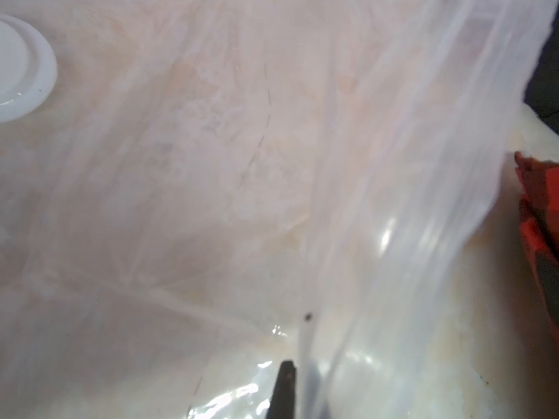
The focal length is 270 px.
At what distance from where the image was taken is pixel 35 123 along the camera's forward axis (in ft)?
0.492

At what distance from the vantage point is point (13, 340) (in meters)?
0.128

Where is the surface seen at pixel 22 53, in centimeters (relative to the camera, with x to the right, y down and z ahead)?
(-13.6, -7.7, 15.7)

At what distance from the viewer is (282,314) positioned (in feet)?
0.502

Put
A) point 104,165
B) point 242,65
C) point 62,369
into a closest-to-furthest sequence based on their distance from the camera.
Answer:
point 62,369 < point 104,165 < point 242,65

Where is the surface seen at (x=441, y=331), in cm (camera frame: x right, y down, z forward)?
(10.5, 7.4, 16.9)

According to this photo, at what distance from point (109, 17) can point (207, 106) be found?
0.073 meters

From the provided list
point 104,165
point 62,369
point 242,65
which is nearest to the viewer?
point 62,369

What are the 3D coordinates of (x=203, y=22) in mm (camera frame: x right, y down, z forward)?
(-48, -113, 184)

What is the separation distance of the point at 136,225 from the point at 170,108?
67mm

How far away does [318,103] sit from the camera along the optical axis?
7.41 inches

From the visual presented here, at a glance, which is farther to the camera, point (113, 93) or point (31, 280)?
point (113, 93)

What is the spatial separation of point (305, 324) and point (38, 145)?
0.165 metres

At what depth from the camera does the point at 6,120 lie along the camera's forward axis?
148 millimetres

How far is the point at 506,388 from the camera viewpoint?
0.169m

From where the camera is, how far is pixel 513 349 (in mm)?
176

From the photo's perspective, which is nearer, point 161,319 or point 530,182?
point 161,319

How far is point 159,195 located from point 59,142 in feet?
0.179

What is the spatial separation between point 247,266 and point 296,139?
8.1cm

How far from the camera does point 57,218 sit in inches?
5.59

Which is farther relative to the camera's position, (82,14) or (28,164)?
(82,14)

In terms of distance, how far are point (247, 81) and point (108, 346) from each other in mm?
159

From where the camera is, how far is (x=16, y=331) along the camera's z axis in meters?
0.129
